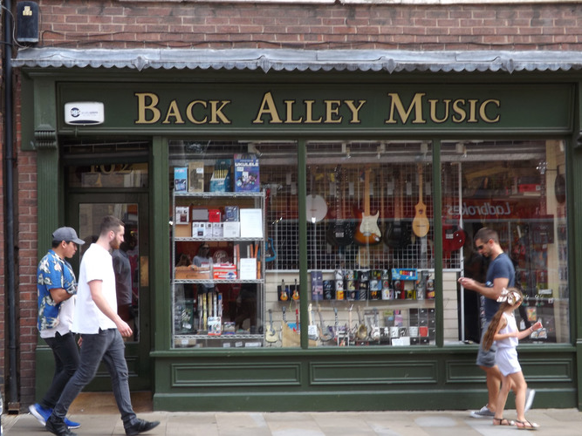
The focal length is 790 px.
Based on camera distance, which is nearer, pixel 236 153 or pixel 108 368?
pixel 108 368

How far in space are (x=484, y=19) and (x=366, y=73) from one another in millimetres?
1536

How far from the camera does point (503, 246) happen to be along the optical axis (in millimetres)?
8870

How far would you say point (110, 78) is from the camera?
319 inches

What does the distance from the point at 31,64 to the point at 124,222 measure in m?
2.23

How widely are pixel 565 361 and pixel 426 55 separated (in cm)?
360

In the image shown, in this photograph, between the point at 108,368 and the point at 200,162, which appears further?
the point at 200,162

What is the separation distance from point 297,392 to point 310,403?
0.54 ft

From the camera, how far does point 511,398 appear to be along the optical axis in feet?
27.5

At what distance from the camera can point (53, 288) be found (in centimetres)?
721

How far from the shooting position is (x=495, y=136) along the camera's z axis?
8565mm

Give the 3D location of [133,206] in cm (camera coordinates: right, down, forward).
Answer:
(-184, -14, 927)

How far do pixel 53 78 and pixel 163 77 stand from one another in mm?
1105

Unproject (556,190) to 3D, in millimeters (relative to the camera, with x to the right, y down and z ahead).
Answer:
(2939, -305, 8771)

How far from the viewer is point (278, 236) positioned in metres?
8.57

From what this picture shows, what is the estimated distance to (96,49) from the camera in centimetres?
825

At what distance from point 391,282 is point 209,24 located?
3431mm

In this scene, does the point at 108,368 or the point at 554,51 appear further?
the point at 554,51

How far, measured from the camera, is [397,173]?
8.72 meters

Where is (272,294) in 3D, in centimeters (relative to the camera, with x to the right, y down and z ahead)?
(-20, 83, 859)

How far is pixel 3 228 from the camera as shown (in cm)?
809
